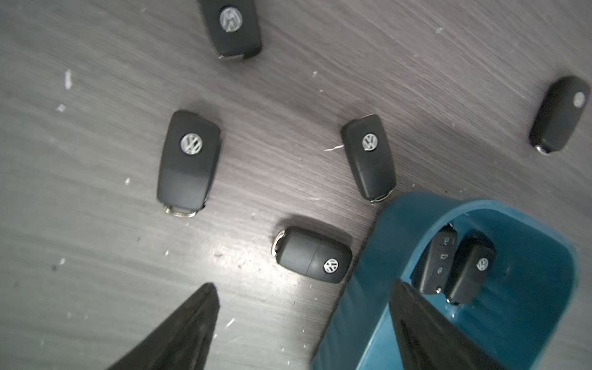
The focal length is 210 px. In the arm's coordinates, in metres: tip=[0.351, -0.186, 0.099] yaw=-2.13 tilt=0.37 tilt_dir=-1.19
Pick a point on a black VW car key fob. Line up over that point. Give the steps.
Black VW car key fob: at (362, 133)
Where the gripper would land: (278, 224)
Offset right in the image: about 0.064 m
Offset up in the image: about 0.072 m
Image right, in the arm's axes = (cos(yaw), sin(yaw)) = (cos(-2.13), sin(-2.13)) = (-0.531, -0.848)
Image up, in the arm's axes = (-sin(yaw), cos(yaw)) = (0.848, -0.531)
Move = offset right * image right + offset up * image up = 0.064 * (-0.531, -0.848) + 0.072 * (0.848, -0.531) = (0.027, -0.093) m
Target = tip + move = (0.351, -0.186) + (0.027, -0.093) = (0.378, -0.279) m
Length of the move = sqrt(0.027^2 + (-0.093)^2) = 0.097 m
Lined up before the move (within 0.02 m)? 0.097 >= 0.02, so no
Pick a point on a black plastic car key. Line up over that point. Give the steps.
Black plastic car key: at (543, 134)
Where the gripper would land: (278, 224)
Offset right in the image: about 0.261 m
Offset up in the image: about 0.071 m
Image right, in the arm's axes = (cos(yaw), sin(yaw)) = (cos(-2.13), sin(-2.13)) = (-0.531, -0.848)
Image up, in the arm's axes = (-sin(yaw), cos(yaw)) = (0.848, -0.531)
Move = offset right * image right + offset up * image up = 0.261 * (-0.531, -0.848) + 0.071 * (0.848, -0.531) = (-0.078, -0.259) m
Target = tip + move = (0.351, -0.186) + (-0.078, -0.259) = (0.273, -0.445) m
Length of the move = sqrt((-0.078)^2 + (-0.259)^2) = 0.270 m
Lined up before the move (within 0.02 m)? 0.270 >= 0.02, so no
